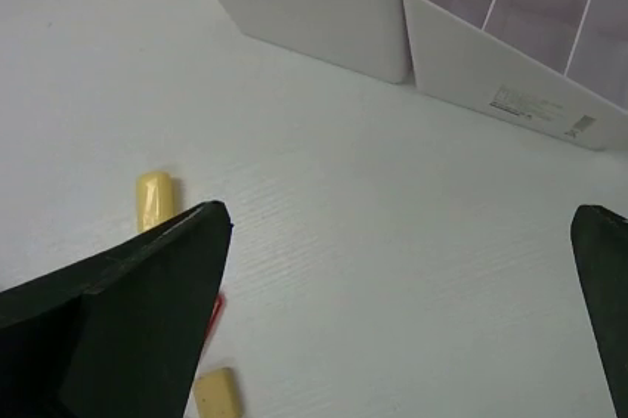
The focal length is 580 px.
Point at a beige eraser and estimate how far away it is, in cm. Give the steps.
Location: (216, 389)
Opposite edges: (197, 404), (239, 393)
Apparent size = sqrt((239 - 197)**2 + (404 - 393)**2) = 43 px
Actual size ~ 2.5 cm
Distance from the camera = focal length * actual size / apparent size = 580 * 2.5 / 43 = 33.7 cm
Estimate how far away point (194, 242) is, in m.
0.129
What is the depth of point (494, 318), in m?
0.369
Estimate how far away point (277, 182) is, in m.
0.408
